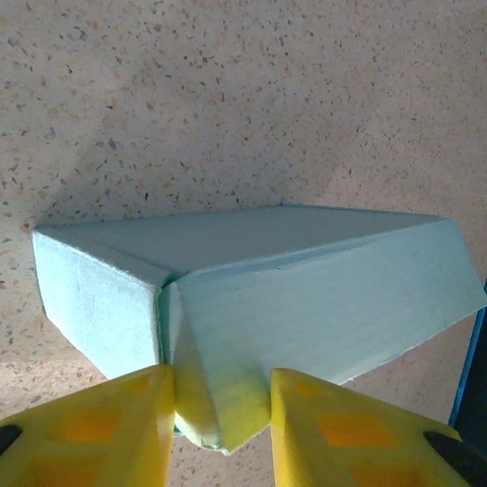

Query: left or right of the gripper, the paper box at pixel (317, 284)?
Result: Right
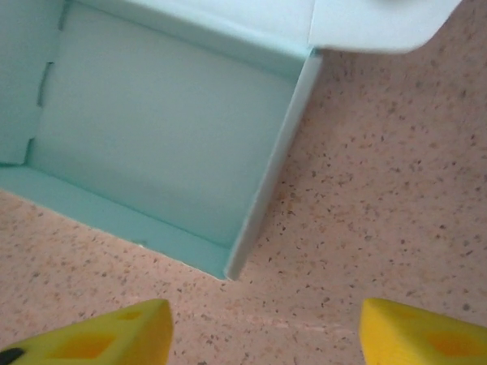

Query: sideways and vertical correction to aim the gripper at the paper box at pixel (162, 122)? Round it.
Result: 0.06 metres to the left, 0.03 metres up
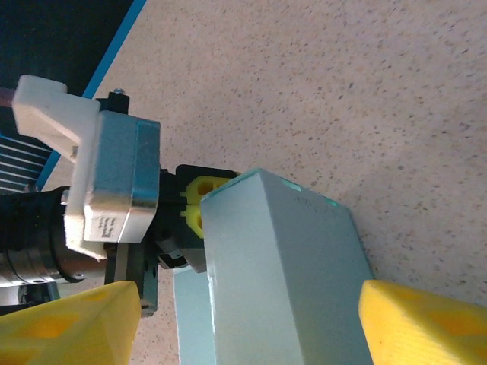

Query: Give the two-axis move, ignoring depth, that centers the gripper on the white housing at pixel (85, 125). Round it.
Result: 0.06 metres to the left, 0.04 metres up
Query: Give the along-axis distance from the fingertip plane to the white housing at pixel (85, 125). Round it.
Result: Approximately 0.04 metres
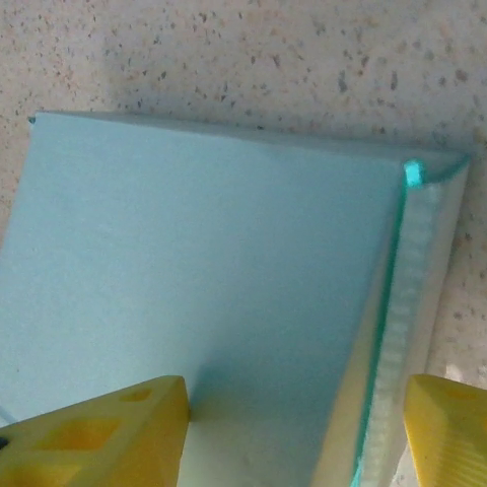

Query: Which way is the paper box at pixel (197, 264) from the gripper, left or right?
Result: Left
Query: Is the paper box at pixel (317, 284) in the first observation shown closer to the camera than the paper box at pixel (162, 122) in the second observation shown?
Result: Yes
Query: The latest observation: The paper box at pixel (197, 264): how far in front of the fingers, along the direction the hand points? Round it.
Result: Approximately 0.02 metres
